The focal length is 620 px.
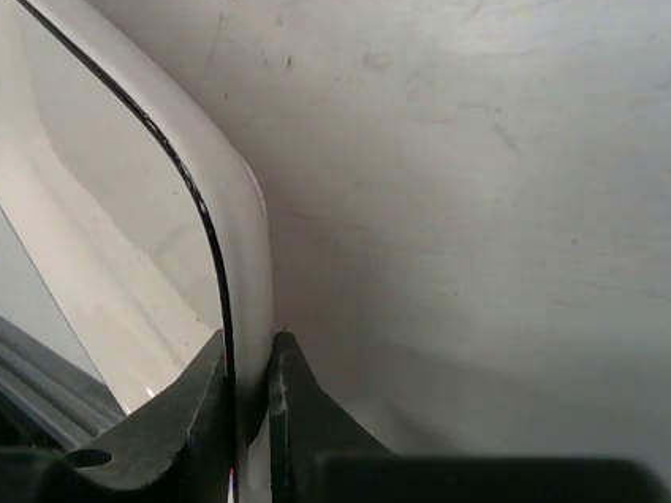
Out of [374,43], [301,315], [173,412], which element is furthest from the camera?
[301,315]

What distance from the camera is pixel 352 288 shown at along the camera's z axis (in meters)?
0.164

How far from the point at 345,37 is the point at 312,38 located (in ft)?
0.037

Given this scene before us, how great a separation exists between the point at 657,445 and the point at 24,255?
0.315m

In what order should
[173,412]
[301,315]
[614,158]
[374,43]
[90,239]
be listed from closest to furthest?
[173,412] → [614,158] → [374,43] → [301,315] → [90,239]

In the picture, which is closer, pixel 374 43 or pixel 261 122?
pixel 374 43

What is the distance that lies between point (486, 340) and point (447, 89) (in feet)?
0.181

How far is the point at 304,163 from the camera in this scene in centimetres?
16.9

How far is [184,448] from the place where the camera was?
0.077 meters

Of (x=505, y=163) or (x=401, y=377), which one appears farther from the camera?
(x=401, y=377)

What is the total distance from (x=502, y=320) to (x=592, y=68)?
0.052 m

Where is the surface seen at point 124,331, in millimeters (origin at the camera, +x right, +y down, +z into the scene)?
(-82, 31, 233)

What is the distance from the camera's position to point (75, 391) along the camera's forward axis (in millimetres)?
309

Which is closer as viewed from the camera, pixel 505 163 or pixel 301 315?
pixel 505 163

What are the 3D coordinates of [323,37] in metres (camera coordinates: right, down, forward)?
(-0.003, -0.054, 0.159)

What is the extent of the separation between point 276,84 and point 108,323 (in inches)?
4.87

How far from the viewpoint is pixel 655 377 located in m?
0.115

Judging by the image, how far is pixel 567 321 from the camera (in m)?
0.125

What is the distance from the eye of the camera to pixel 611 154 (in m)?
0.116

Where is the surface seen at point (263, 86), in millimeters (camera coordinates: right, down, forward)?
(-21, -47, 177)

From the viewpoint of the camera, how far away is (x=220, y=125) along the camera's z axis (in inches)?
7.57

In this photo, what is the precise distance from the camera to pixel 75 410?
31.4 cm
